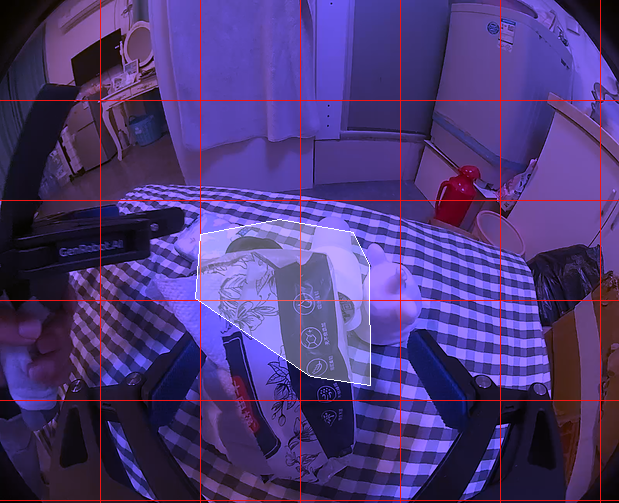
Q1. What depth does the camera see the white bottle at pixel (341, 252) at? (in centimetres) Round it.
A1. 15

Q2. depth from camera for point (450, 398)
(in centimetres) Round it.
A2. 6

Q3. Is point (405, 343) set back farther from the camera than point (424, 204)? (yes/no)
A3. No.

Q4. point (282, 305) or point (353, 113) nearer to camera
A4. point (282, 305)

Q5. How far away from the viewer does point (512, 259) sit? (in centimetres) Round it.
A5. 21

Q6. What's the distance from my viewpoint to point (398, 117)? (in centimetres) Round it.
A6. 95

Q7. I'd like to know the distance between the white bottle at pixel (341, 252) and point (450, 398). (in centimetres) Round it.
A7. 11

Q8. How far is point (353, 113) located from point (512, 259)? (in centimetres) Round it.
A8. 97

